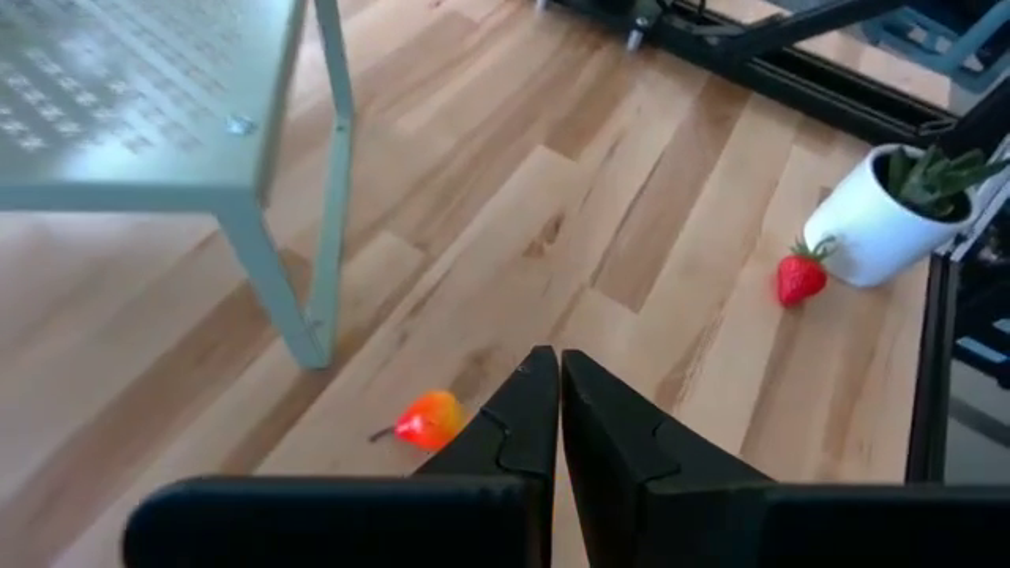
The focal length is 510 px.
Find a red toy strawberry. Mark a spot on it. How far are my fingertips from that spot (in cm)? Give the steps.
Where the fingertips would meet: at (555, 377), depth ≈ 11.0 cm
Red toy strawberry: at (800, 281), depth ≈ 34.9 cm
Forward = object depth - fingertip depth = 34.9 - 11.0 = 23.9 cm
Right of the fingertips ≈ 19.1 cm
Down from the fingertips ≈ -2.4 cm
Total distance = √(forward² + right² + down²) = √(23.9² + 19.1² + (-2.4)²) = 30.7 cm
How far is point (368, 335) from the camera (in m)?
0.307
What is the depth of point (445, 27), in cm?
48.6
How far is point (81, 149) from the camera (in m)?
0.163
